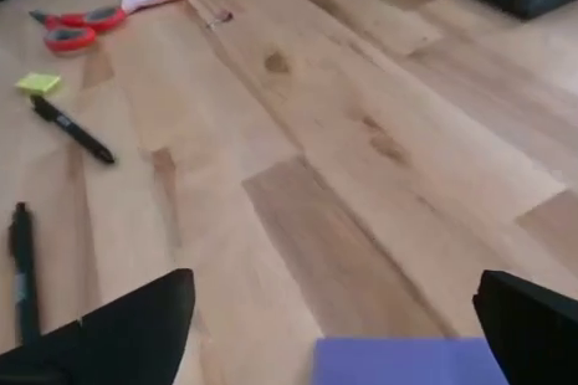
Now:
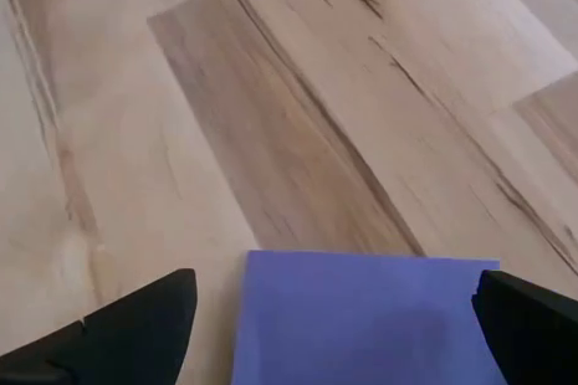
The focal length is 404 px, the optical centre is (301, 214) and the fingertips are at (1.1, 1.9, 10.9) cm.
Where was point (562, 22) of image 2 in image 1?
[546, 157]
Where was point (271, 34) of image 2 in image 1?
[327, 186]
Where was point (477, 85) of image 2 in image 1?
[485, 207]
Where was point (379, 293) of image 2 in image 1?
[421, 366]
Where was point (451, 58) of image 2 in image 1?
[463, 191]
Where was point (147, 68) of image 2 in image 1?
[241, 215]
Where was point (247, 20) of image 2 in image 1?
[310, 178]
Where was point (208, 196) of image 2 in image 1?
[286, 301]
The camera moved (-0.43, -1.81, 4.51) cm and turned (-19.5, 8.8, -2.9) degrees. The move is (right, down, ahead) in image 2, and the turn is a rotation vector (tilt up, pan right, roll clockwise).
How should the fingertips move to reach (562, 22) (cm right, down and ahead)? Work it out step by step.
Match in image 1: (546, 157)
Lens distortion: small
Corrected for the turn = (546, 157) rotated by (19.5, -8.8, 2.9) degrees = (494, 27)
Parallax in x = 494 − 562 = -68 px
Pixels from centre = 494 − 301 = 193 px
Depth = (focal length × move right − pixels from centre × move ahead) ÷ parallax = (404 × (-0.43) − 193 × 4.51) ÷ (-68) = (-173.72 − 870.43) ÷ (-68) = -1044.15 ÷ (-68) = 15.4 cm
Right of the camera ≈ 10.1 cm
Down from the camera ≈ -7.4 cm
Offset = (right, down, depth) − fingertips = (10.1, -7.4, 15.4) − (1.1, 1.9, 10.9) = (9.0, -9.3, 4.5) cm
Between the fingers? no
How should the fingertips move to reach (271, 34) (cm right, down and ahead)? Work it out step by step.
Match in image 1: (327, 186)
Lens distortion: small
Corrected for the turn = (327, 186) rotated by (19.5, -8.8, 2.9) degrees = (269, 38)
Parallax in y = 38 − 34 = 4 px, too small to triangulate
Depth ≈ 15.3 cm
Right of the camera = (x − centre x) × depth ÷ focal length = (271 − 301) × 15.3 ÷ 404 = -1.1 cm
Down from the camera = (y − centre y) × depth ÷ focal length = (34 − 214) × 15.3 ÷ 404 = -6.8 cm
Offset = (right, down, depth) − fingertips = (-1.1, -6.8, 15.3) − (1.1, 1.9, 10.9) = (-2.2, -8.7, 4.4) cm
Between the fingers? no
